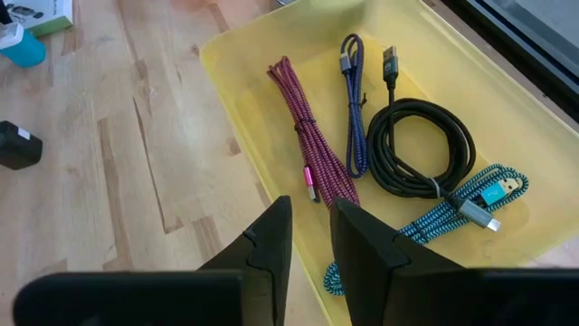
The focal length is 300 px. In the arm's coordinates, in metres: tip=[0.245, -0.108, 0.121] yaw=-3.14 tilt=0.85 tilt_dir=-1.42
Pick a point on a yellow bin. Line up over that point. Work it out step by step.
Yellow bin: pixel (526, 140)
Spot straight below the gripper: (328, 266)
Gap right in the image ≈ 0.168 m
Gap up in the image ≈ 0.095 m
Image right, in the arm's axes = (cos(yaw), sin(yaw)) = (cos(-3.14), sin(-3.14)) = (-1.000, -0.002)
Image up, in the arm's axes = (-sin(yaw), cos(yaw)) = (0.002, -1.000)
Move = gap right × image right + gap up × image up = 0.168 × (-1.000, -0.002) + 0.095 × (0.002, -1.000) = (-0.168, -0.095) m
New position = tip + move = (0.245, -0.108) + (-0.168, -0.095) = (0.077, -0.203) m
Distance to move = √((-0.168)² + (-0.095)²) = 0.193 m
Lined up before moving (within 0.02 m)? 0.193 ≥ 0.02, so no
